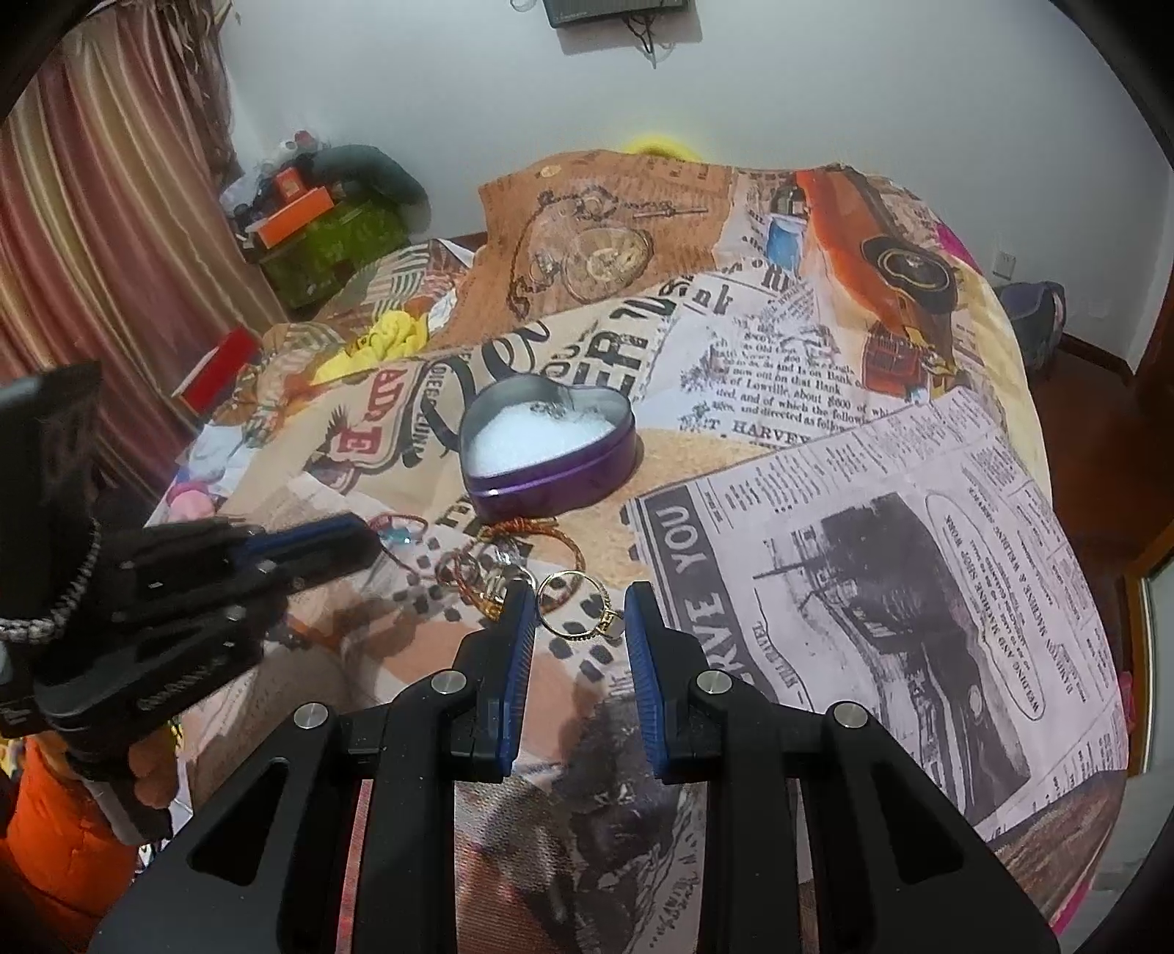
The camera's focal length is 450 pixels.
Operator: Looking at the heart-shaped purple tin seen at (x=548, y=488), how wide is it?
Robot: 9.5 cm
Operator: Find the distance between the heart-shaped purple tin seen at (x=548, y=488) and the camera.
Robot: 22.5 cm
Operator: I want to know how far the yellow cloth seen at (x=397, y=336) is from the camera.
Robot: 62.7 cm
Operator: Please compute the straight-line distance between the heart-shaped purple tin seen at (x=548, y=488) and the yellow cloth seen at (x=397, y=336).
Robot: 52.7 cm
